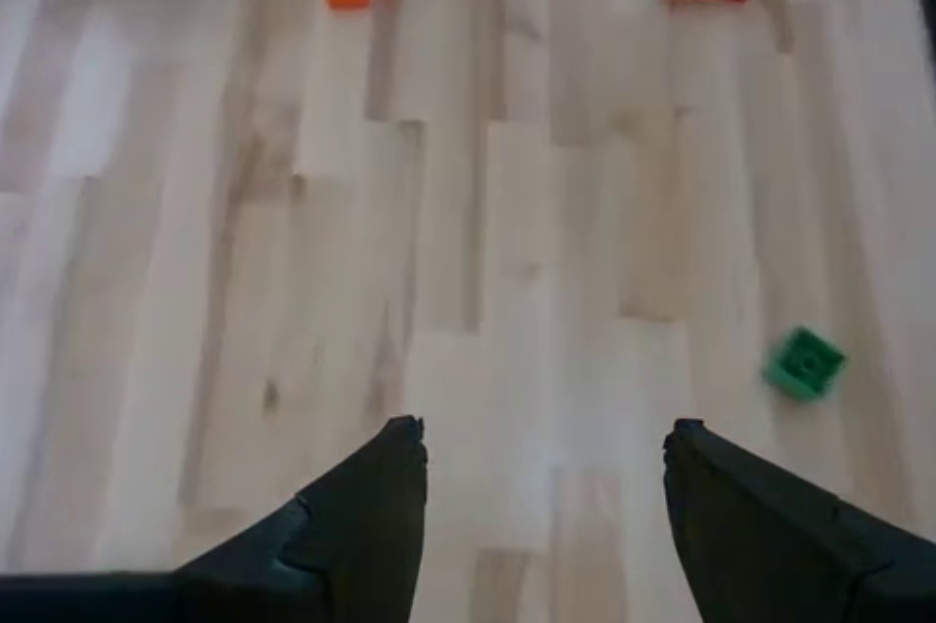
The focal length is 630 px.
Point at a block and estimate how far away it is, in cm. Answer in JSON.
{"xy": [806, 361], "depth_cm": 36.9}
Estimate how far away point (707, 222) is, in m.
0.41
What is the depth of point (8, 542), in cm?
36.5
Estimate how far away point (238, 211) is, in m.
0.42
